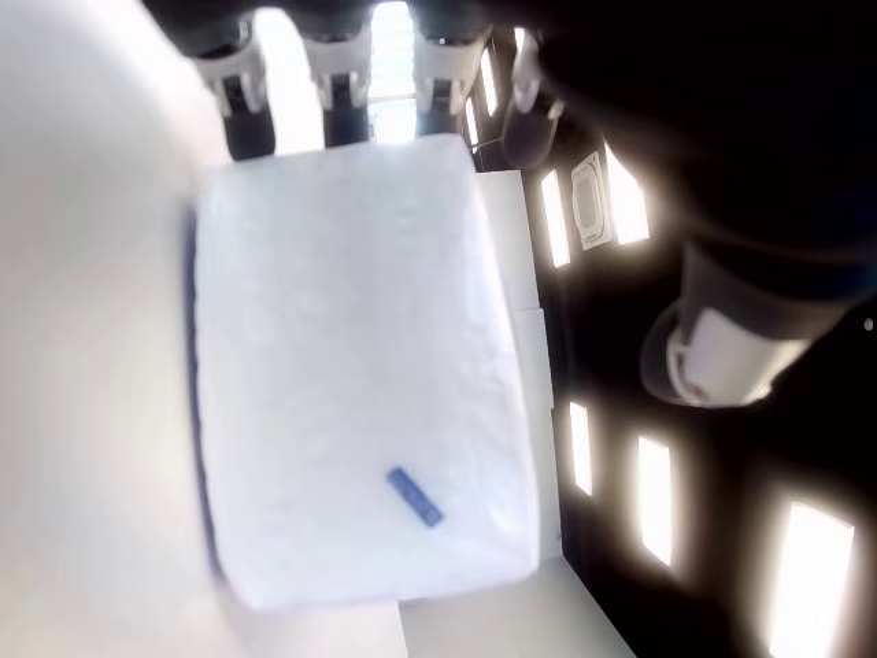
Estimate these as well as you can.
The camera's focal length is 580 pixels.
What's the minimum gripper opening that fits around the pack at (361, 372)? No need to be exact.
Maybe 7cm.
